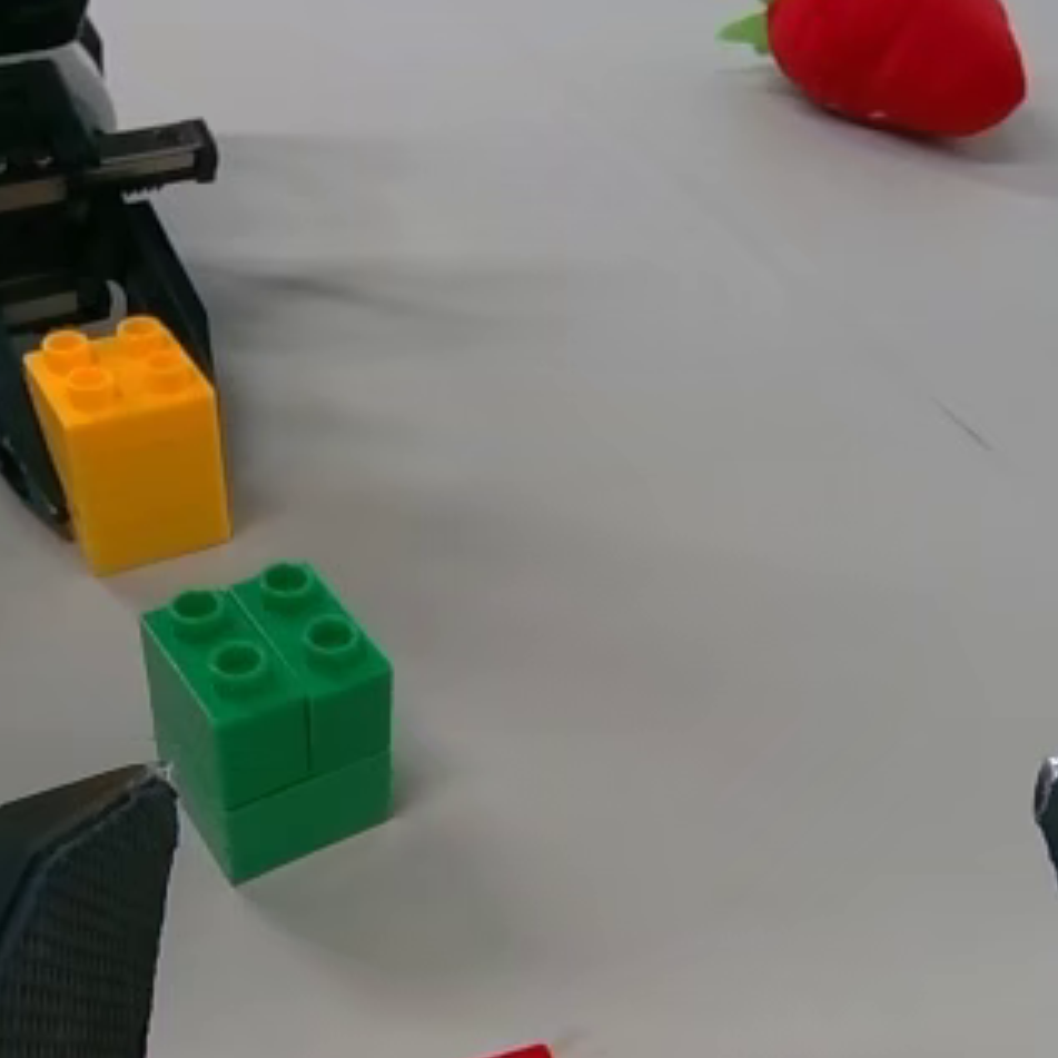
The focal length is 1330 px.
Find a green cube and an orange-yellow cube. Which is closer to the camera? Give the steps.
Green cube: pixel (348, 679), depth ≈ 20.8 cm
Orange-yellow cube: pixel (125, 405), depth ≈ 25.6 cm
Depths: 20.8 < 25.6
Answer: green cube
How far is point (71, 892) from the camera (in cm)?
7.9
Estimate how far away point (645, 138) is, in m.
0.477
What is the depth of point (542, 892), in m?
0.223
